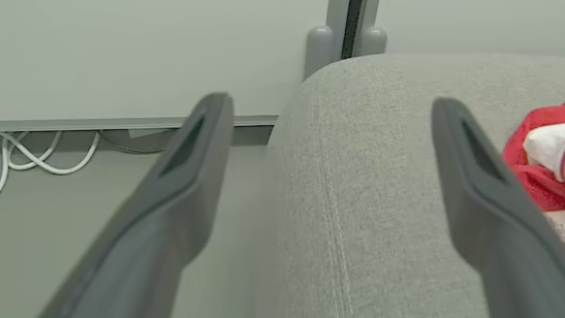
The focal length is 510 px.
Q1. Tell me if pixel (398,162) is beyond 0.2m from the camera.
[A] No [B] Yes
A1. B

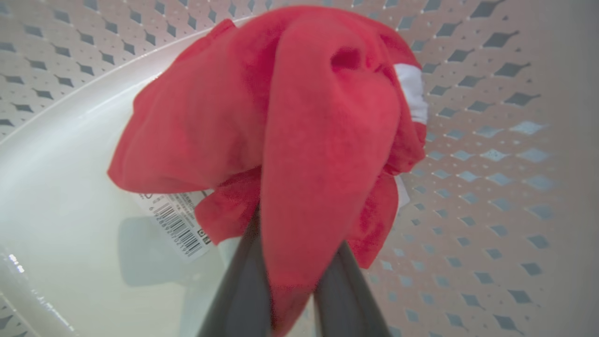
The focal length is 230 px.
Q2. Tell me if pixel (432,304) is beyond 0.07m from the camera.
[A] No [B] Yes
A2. B

